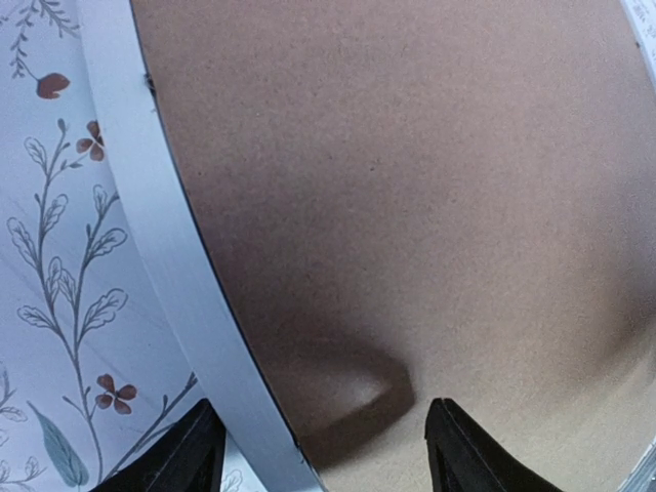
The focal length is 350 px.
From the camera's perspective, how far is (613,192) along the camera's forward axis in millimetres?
134

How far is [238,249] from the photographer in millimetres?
88

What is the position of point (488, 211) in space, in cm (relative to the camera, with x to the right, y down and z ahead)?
(5.7, -1.0, 11.3)

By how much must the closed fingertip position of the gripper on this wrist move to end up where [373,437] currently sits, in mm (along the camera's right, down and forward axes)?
(16, 13, 9)

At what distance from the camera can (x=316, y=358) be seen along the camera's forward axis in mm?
95

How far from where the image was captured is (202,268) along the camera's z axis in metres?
0.079

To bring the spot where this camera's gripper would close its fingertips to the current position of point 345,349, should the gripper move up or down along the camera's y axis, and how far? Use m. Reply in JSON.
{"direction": "up", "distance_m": 0.021}

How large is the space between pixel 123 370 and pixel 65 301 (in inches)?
1.05

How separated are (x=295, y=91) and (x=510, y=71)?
0.089 meters

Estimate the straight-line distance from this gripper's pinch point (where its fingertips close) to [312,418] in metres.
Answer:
0.006

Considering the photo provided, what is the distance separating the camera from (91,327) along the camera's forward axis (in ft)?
0.276

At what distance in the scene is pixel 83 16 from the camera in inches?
2.99

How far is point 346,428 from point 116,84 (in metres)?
0.120

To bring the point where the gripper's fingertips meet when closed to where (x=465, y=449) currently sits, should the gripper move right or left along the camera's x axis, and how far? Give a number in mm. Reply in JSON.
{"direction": "right", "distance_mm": 32}

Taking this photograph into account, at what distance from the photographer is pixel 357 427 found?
0.100 meters

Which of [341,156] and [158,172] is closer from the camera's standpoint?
[158,172]

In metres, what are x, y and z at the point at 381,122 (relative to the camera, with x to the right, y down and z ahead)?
(0.018, -0.037, 0.103)

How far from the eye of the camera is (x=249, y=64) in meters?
0.088

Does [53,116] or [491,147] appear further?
[491,147]

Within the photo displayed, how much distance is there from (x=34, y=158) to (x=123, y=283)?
0.048 m

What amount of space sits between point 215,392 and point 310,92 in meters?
0.085

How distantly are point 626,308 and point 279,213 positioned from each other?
0.189 meters

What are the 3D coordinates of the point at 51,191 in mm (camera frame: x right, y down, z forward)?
(-79, -15, 79)

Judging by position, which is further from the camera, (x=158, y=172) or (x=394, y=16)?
(x=394, y=16)

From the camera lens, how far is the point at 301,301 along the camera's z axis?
93 millimetres
